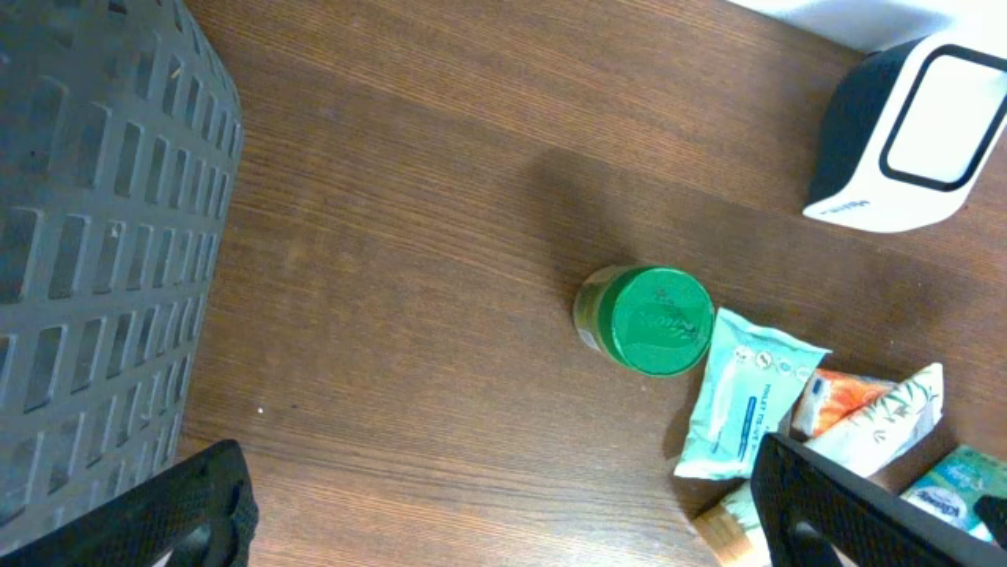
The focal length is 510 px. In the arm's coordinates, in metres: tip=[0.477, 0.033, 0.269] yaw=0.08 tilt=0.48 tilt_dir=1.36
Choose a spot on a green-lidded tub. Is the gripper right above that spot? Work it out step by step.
Green-lidded tub: at (641, 304)
Spot straight below the gripper: (445, 331)
Error right in the image: about 0.110 m
Error up in the image: about 0.023 m
Image right, in the arm's axes = (cos(yaw), sin(yaw)) = (cos(0.08), sin(0.08)) = (0.997, 0.080)
Image up, in the arm's axes = (-sin(yaw), cos(yaw)) = (-0.080, 0.997)
Move = error right * image right + error up * image up = 0.110 * (0.997, 0.080) + 0.023 * (-0.080, 0.997) = (0.108, 0.032) m
Goal = tip + move = (0.477, 0.033) + (0.108, 0.032) = (0.585, 0.065) m
Distance to move = sqrt(0.108^2 + 0.032^2) = 0.113 m
Lined up (within 0.02 m)? 0.113 >= 0.02, so no
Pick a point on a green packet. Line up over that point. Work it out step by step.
Green packet: at (760, 363)
Spot straight below the gripper: (445, 331)
Error right in the image: about 0.229 m
Error up in the image: about -0.021 m
Image right, in the arm's axes = (cos(yaw), sin(yaw)) = (cos(0.08), sin(0.08)) = (0.997, 0.080)
Image up, in the arm's axes = (-sin(yaw), cos(yaw)) = (-0.080, 0.997)
Move = error right * image right + error up * image up = 0.229 * (0.997, 0.080) + (-0.021) * (-0.080, 0.997) = (0.230, -0.003) m
Goal = tip + move = (0.477, 0.033) + (0.230, -0.003) = (0.707, 0.030) m
Distance to move = sqrt(0.230^2 + (-0.003)^2) = 0.230 m
Lined up before moving (within 0.02 m)? 0.230 >= 0.02, so no
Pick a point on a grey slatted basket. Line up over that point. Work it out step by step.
Grey slatted basket: at (120, 107)
Spot straight below the gripper: (445, 331)
Error right in the image: about -0.122 m
Error up in the image: about 0.094 m
Image right, in the arm's axes = (cos(yaw), sin(yaw)) = (cos(0.08), sin(0.08)) = (0.997, 0.080)
Image up, in the arm's axes = (-sin(yaw), cos(yaw)) = (-0.080, 0.997)
Move = error right * image right + error up * image up = -0.122 * (0.997, 0.080) + 0.094 * (-0.080, 0.997) = (-0.129, 0.084) m
Goal = tip + move = (0.477, 0.033) + (-0.129, 0.084) = (0.348, 0.117) m
Distance to move = sqrt((-0.129)^2 + 0.084^2) = 0.154 m
Lined up before moving (within 0.02 m)? 0.154 >= 0.02, so no
